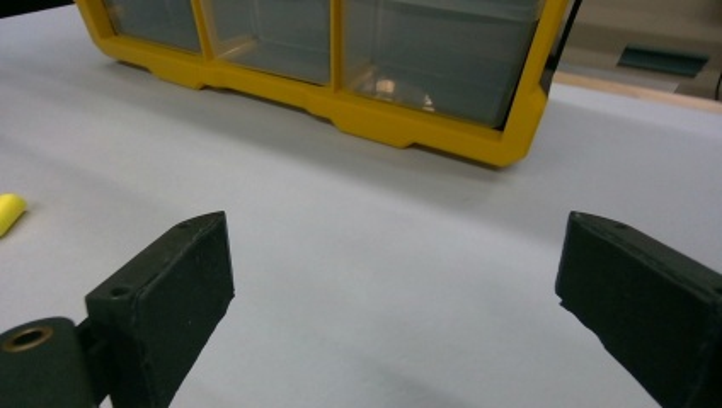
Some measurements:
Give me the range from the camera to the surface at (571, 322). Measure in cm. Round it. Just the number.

16

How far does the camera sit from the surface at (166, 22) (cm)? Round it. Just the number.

31

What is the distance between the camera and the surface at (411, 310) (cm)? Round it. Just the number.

16

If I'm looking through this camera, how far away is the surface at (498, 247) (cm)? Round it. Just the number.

19

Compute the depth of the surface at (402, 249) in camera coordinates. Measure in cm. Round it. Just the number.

19

